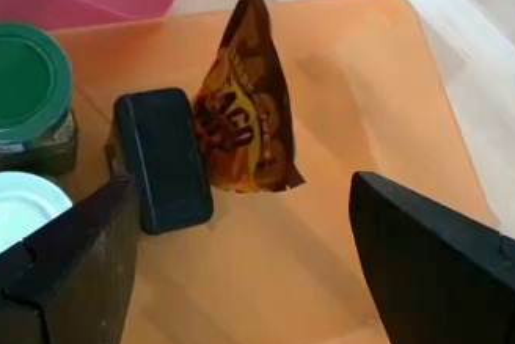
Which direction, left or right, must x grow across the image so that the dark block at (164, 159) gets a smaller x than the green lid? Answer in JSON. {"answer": "left"}
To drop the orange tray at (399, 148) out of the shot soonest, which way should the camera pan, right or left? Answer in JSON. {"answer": "left"}
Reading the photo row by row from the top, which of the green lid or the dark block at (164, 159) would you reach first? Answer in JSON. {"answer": "the green lid"}
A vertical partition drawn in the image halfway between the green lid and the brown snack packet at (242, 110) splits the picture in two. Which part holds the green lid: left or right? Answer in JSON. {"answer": "left"}
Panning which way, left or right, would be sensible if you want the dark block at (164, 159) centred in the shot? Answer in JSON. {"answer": "left"}
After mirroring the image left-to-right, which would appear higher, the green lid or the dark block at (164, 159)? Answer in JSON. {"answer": "the green lid"}
